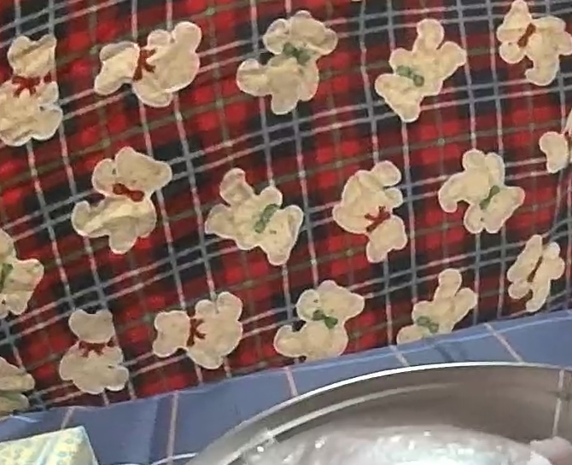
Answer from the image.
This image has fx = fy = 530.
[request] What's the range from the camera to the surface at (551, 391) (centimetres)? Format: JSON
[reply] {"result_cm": 22.8}
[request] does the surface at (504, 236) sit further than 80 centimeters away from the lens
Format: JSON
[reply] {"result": false}
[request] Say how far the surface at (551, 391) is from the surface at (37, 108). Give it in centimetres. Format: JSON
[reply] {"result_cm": 36.6}
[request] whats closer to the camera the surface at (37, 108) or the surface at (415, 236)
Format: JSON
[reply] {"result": "surface at (37, 108)"}
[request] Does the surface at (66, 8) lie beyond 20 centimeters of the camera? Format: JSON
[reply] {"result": true}
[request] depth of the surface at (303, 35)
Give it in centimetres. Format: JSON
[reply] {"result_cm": 36.4}
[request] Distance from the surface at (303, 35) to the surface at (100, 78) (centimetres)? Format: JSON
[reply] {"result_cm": 14.3}
